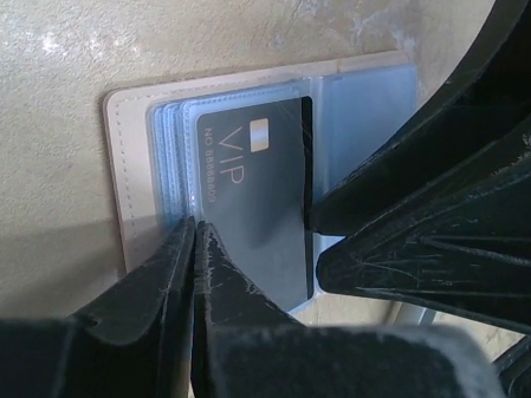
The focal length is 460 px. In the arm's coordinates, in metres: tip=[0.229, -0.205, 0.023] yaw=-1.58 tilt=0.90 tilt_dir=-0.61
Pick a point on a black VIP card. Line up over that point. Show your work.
Black VIP card: at (256, 148)
Going straight down, the gripper lands at: (175, 222)
Error right in the image ~ 0.030 m
Error up in the image ~ 0.024 m
Image right, in the arm's axes = (cos(yaw), sin(yaw)) = (cos(-1.58), sin(-1.58)) = (-0.009, -1.000)
Image up, in the arm's axes = (-sin(yaw), cos(yaw)) = (1.000, -0.009)
Move = error right * image right + error up * image up = 0.030 * (-0.009, -1.000) + 0.024 * (1.000, -0.009) = (0.024, -0.030) m
Goal = tip + move = (0.229, -0.205) + (0.024, -0.030) = (0.253, -0.235) m
Distance to move = sqrt(0.024**2 + (-0.030)**2) = 0.038 m
Lined up before the move (within 0.02 m)? 0.038 >= 0.02, so no
